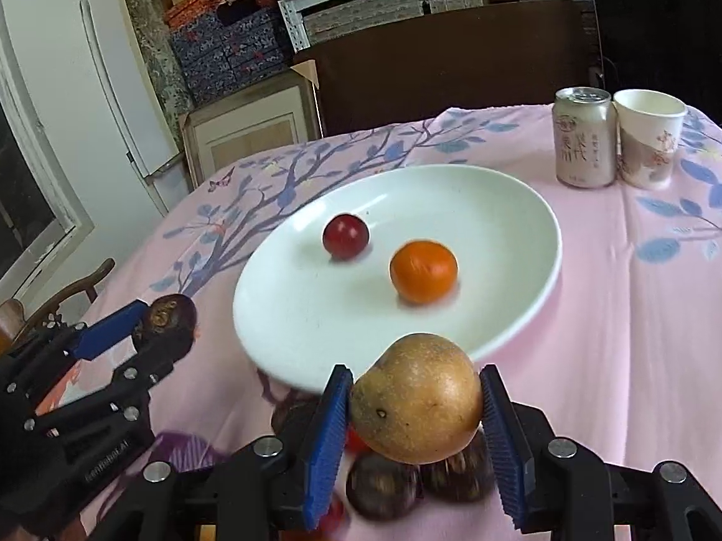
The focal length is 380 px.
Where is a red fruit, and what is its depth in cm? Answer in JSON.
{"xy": [346, 234], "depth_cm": 31.7}
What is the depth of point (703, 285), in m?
0.218
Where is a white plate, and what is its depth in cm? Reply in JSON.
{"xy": [309, 313], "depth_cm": 29.6}
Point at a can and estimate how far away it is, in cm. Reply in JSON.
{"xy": [586, 139], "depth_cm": 31.2}
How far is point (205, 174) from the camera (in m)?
1.328
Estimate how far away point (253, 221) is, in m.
0.447
